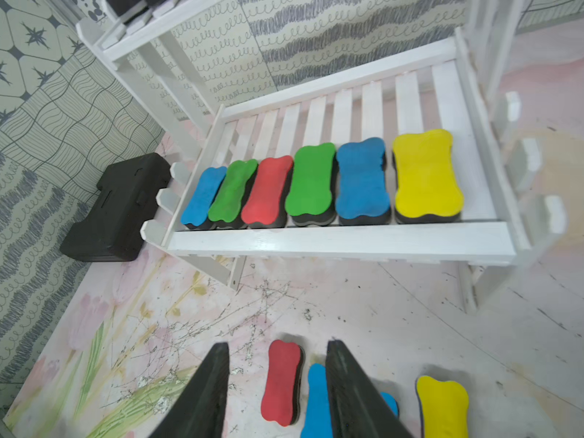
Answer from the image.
Calculate the distance from the red counter eraser at 283,383 to the surface at 2,126. Answer in inches.
around 26.0 in
Work out which of the red counter eraser at 283,383 and the surface at 2,126 is closer to the camera.
the red counter eraser at 283,383
Let me know the depth of the surface at 243,352. Answer in inches.
around 12.4 in
Tell me the distance from the viewpoint to the surface at 526,18. Answer in inches.
around 16.3 in
I want to know how far the surface at 466,417 is from the surface at 243,352. Answer in inches.
around 9.0 in
For this image, determine the depth of the surface at 156,229. Answer in inches.
around 9.5 in
I'd like to know which is nearer the camera: the surface at 466,417 or the surface at 110,316.
the surface at 466,417
